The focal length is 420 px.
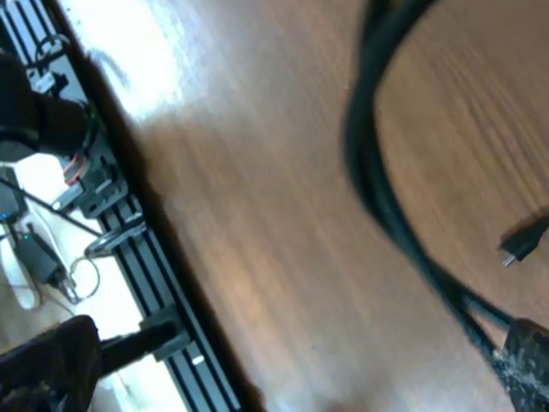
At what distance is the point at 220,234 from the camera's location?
0.448 m

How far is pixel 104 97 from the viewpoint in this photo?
0.503 metres

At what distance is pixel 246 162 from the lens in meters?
0.437

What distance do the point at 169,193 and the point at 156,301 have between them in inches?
4.59

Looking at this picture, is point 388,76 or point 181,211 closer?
point 388,76

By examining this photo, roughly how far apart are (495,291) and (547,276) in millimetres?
43

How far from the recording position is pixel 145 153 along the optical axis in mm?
483

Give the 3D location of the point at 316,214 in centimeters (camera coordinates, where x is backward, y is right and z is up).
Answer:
(-40.9, 4.2, -0.8)

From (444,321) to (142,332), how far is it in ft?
0.934

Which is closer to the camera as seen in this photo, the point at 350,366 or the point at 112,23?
the point at 350,366

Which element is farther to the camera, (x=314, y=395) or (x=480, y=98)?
(x=314, y=395)

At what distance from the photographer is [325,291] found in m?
0.407

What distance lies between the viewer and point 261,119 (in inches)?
16.93

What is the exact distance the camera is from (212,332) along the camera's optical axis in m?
0.452

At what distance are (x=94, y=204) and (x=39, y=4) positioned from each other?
0.258 meters

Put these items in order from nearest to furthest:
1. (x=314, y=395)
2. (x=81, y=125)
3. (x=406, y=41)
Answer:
(x=406, y=41) < (x=314, y=395) < (x=81, y=125)

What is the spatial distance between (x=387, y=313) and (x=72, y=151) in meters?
0.367

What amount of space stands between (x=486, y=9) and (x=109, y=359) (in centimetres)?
44.7

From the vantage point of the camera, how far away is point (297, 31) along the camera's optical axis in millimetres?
415

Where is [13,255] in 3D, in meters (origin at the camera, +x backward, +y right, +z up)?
(-1.715, -1.025, -0.194)

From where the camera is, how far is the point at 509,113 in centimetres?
34.5

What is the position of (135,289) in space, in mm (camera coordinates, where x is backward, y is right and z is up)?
(-464, -149, -89)

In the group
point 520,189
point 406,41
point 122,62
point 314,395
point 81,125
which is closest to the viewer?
point 520,189
